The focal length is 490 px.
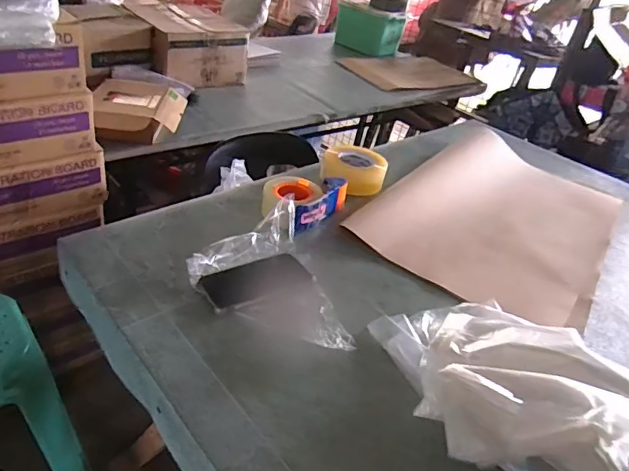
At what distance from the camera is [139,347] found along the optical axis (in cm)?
60.2

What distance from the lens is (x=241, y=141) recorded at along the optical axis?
4.574ft

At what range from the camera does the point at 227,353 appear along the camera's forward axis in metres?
0.626

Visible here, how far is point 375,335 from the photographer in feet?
2.274

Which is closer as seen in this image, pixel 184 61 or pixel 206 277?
pixel 206 277

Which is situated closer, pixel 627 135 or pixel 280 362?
pixel 280 362

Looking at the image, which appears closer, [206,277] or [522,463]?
[522,463]

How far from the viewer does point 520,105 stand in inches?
88.37

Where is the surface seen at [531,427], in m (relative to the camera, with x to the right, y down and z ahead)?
(0.205, 0.185, 0.499)

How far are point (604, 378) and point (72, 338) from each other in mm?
1332

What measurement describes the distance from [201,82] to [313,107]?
48.4 centimetres

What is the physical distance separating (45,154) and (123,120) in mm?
256

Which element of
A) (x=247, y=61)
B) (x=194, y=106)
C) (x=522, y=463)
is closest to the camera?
(x=522, y=463)

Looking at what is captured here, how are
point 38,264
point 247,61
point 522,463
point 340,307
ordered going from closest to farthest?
1. point 522,463
2. point 340,307
3. point 38,264
4. point 247,61

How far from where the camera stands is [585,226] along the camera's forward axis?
3.542ft

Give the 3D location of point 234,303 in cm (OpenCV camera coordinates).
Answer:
(-11.9, 9.9, 69.6)

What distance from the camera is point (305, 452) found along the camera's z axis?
21.17 inches

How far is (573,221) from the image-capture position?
108.2cm

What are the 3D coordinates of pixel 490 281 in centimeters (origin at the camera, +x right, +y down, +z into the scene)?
(28.1, 7.6, 84.0)

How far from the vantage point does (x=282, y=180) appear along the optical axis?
926mm

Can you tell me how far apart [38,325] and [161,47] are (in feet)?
3.552

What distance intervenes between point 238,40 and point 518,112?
1246 millimetres

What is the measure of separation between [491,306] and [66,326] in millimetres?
1164
